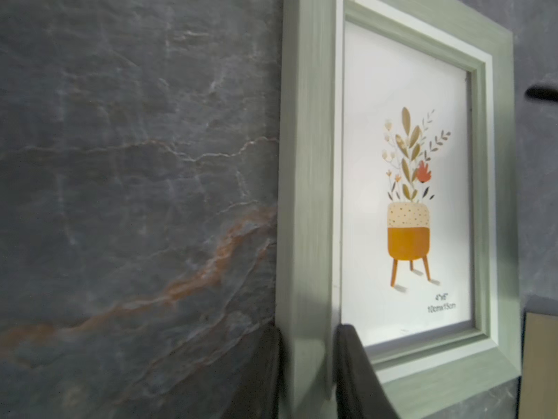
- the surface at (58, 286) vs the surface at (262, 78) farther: the surface at (262, 78)
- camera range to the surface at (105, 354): 8.5 centimetres
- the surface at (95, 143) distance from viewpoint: 8.5 centimetres
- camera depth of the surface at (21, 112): 7.9 centimetres
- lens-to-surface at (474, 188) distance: 14.2 centimetres
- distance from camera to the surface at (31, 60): 8.0 centimetres
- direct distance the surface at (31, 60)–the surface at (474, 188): 21.6 centimetres
